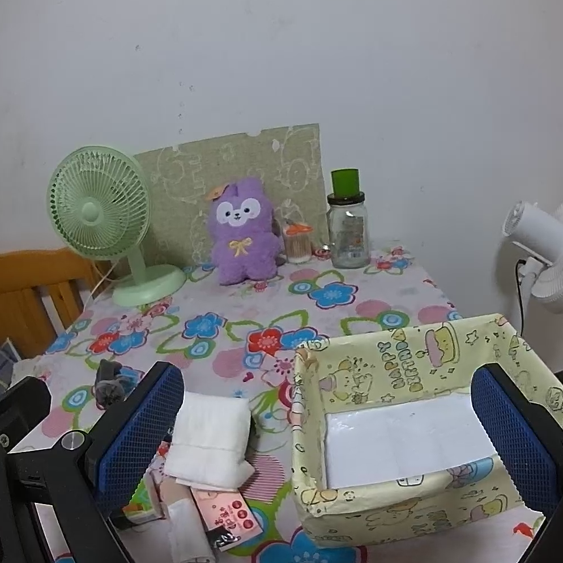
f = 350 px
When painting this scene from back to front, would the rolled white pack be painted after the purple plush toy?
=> yes
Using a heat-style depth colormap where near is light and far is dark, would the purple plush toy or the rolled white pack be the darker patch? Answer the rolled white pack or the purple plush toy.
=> the purple plush toy
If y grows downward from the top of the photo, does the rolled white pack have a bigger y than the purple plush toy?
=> yes
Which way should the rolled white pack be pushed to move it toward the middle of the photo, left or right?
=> right
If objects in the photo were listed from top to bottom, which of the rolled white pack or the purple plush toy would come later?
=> the rolled white pack
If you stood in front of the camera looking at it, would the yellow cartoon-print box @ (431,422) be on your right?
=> no
